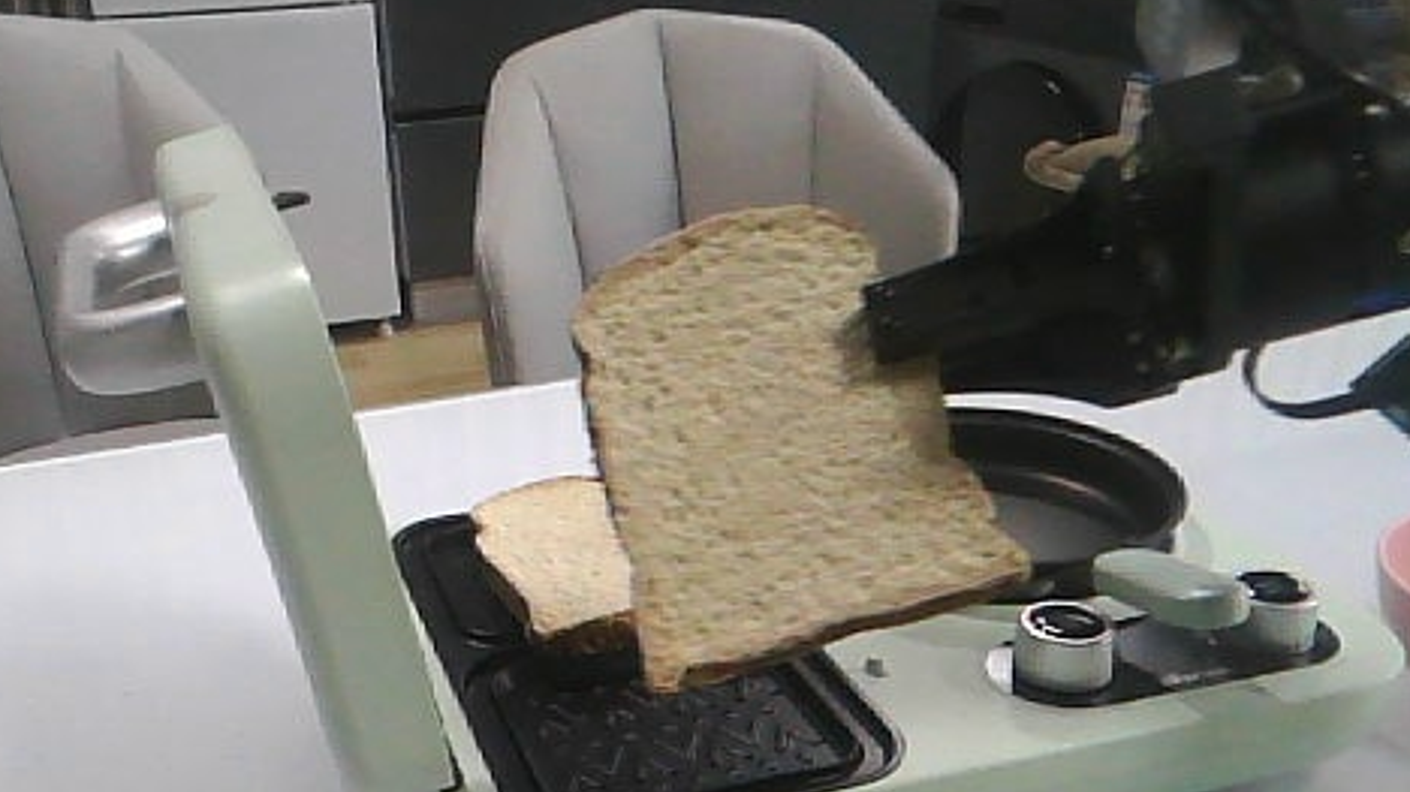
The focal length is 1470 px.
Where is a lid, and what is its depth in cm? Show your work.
Position in the image: (260, 326)
Endpoints: (247, 487), (362, 448)
Size in pixels = sqrt((362 - 247)**2 + (487 - 448)**2) = 121 px
Actual size ~ 2.9 cm
Depth = focal length * actual size / size in pixels = 1470 * 2.9 / 121 = 35.2 cm
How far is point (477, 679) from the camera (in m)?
0.537
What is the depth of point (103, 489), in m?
0.860
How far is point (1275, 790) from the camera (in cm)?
56.1
